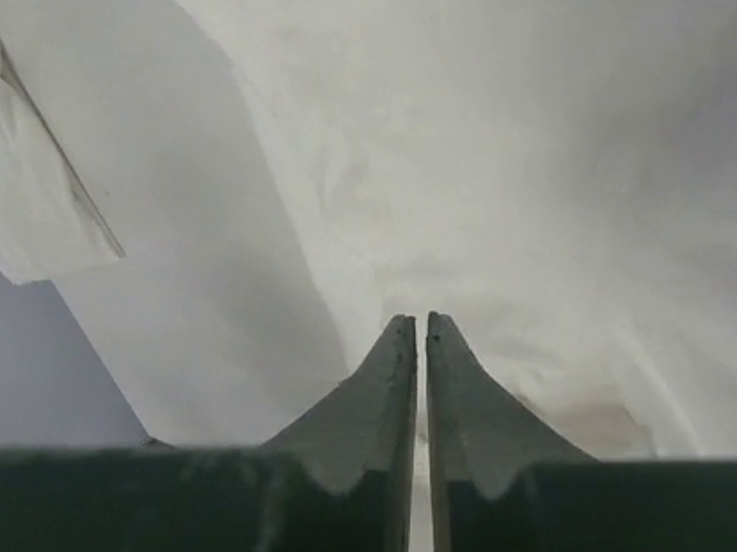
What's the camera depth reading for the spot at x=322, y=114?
It's roughly 23.9 cm from the lens.
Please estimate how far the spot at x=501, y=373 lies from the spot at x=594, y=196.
Roughly 9.6 cm in a straight line.
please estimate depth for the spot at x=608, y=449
That's 24.1 cm.
